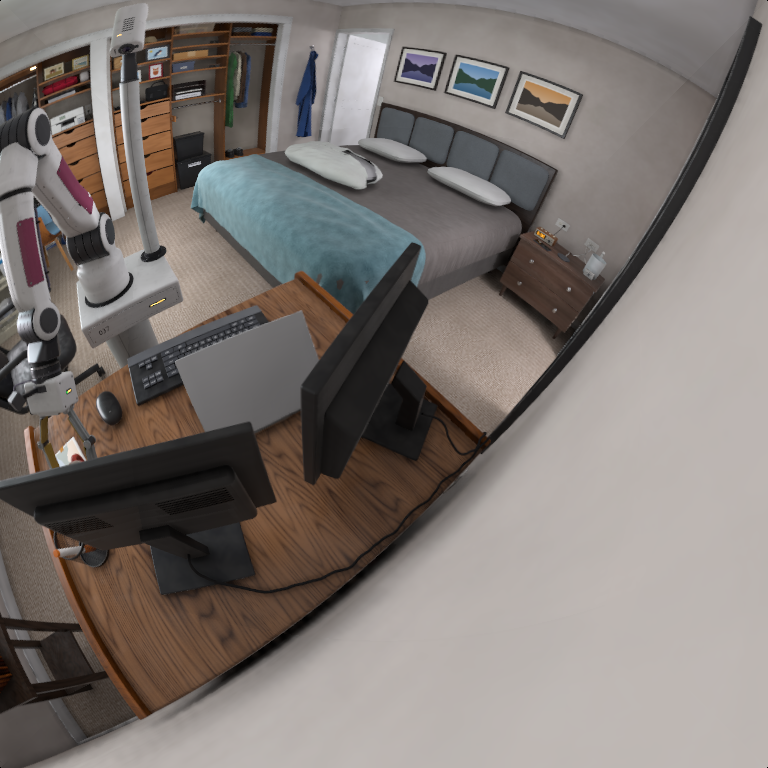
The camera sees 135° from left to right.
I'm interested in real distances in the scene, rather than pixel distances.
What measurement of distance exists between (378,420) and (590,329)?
54.1 cm

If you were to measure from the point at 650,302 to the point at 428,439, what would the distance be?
0.579 metres

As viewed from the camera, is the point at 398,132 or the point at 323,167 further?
the point at 398,132

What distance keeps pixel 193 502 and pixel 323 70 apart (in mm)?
4760

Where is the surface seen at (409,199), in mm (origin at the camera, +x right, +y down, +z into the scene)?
(171, -1237, 1948)

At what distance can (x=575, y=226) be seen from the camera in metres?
2.142

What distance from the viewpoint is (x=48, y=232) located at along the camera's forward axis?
1.408m

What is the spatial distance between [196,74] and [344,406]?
453.9cm

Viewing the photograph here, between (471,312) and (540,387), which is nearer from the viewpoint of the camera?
(540,387)

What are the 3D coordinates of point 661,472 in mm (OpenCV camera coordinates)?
(73, 23, 62)

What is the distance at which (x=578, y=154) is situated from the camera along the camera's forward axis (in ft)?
5.836

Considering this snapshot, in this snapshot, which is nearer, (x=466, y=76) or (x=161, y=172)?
(x=466, y=76)

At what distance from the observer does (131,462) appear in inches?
9.78

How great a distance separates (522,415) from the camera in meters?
0.855

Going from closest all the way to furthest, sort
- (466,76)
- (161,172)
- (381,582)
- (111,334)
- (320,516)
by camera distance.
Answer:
(381,582) → (320,516) → (111,334) → (466,76) → (161,172)

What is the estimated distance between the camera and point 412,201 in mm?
1934

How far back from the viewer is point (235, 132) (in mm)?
3110

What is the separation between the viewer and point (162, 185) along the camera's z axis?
2704 mm

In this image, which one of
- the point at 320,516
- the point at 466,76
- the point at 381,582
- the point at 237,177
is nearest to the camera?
the point at 381,582

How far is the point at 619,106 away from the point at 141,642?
135.36 inches

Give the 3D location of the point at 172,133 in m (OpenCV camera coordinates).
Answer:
(-2.331, -2.760, 2.303)

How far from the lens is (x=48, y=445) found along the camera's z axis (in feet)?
1.265

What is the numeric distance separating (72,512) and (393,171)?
2871 millimetres
